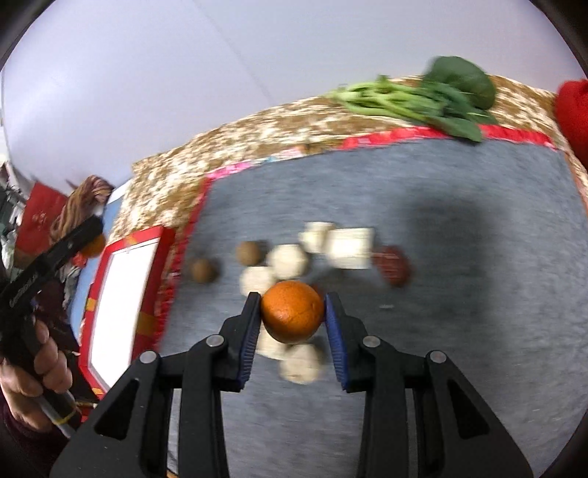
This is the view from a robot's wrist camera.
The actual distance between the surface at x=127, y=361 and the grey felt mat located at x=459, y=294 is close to 36 centimetres.
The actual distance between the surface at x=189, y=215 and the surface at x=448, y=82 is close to 31 centimetres.
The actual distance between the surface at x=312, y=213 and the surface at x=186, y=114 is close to 32 centimetres.
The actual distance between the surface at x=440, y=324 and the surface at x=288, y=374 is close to 10 centimetres.
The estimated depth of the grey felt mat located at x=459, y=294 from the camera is 11 centimetres.
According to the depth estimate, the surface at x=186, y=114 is 32 centimetres from the camera.
